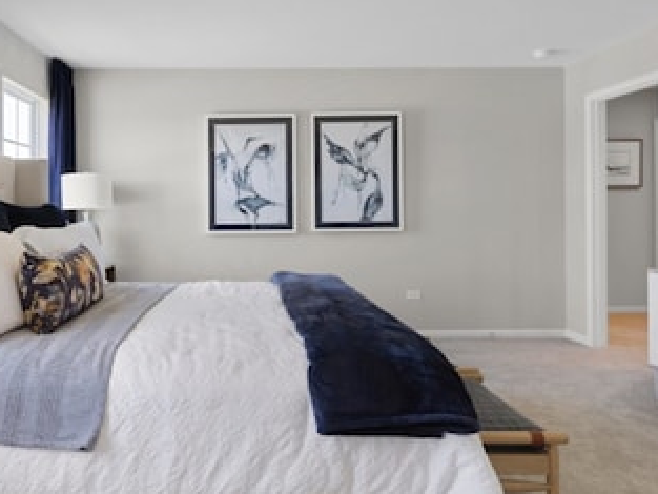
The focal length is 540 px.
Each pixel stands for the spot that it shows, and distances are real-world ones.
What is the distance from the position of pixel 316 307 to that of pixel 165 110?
9.84 feet

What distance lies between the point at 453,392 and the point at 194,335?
0.78 meters

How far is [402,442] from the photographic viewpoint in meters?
1.52

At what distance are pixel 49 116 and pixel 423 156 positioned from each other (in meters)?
3.13

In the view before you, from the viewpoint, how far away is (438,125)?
4823mm

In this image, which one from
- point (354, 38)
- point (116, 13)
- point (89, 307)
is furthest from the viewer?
point (354, 38)

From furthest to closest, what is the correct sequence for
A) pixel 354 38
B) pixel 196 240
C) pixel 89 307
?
pixel 196 240
pixel 354 38
pixel 89 307

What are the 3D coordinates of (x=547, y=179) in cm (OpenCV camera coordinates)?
(182, -60, 502)

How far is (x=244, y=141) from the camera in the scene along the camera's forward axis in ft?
14.8

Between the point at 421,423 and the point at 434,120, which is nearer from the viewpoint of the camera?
the point at 421,423

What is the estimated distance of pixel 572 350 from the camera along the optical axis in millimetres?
4642

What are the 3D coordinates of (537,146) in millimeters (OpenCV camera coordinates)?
(1729, -892, 4986)

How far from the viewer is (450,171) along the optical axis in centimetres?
488

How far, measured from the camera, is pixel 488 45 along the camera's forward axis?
422cm

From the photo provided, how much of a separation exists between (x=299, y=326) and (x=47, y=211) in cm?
177

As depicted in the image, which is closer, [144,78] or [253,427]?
[253,427]

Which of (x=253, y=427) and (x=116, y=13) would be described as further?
(x=116, y=13)

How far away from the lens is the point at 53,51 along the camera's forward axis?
3731 mm

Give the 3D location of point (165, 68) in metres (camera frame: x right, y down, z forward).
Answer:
(-1.41, -1.52, 4.35)

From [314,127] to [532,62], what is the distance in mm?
1882

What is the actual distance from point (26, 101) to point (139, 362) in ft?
10.4

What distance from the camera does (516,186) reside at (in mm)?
4990

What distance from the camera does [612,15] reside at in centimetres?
370
